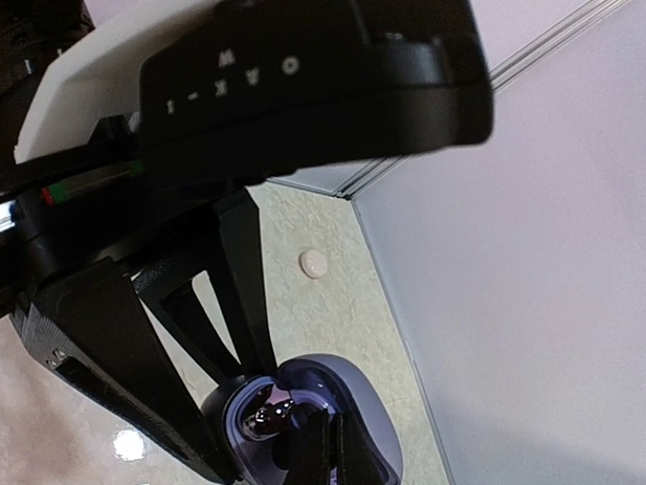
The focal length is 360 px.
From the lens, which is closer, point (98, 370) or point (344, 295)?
point (98, 370)

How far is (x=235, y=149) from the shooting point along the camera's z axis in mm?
43

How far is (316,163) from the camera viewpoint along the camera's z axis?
0.130 ft

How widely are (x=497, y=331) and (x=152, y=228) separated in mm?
633

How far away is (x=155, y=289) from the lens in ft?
0.408

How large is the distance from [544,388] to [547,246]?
9.75 inches

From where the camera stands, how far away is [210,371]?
0.128m

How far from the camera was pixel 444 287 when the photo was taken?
2.175 feet

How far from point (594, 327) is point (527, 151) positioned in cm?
33.1

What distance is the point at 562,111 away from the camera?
51.3cm

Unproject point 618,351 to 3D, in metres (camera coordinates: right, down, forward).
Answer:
(0.477, 0.177, 0.421)

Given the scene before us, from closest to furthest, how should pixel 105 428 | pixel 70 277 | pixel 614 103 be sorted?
pixel 70 277
pixel 105 428
pixel 614 103

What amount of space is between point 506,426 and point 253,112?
70.2cm

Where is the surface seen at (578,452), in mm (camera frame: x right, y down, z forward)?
(443, 365, 435)

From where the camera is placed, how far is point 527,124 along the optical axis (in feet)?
1.844

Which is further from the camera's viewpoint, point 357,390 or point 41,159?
point 357,390

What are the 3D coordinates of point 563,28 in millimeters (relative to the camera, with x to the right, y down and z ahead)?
(452, -403, 481)

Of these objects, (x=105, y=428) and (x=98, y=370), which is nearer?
(x=98, y=370)

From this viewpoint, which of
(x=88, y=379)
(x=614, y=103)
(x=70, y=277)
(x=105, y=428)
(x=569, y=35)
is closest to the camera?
(x=70, y=277)

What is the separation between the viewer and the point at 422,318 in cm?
68.8

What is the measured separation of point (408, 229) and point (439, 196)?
0.096 m

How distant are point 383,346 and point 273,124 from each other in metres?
0.635

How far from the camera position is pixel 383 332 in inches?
25.60
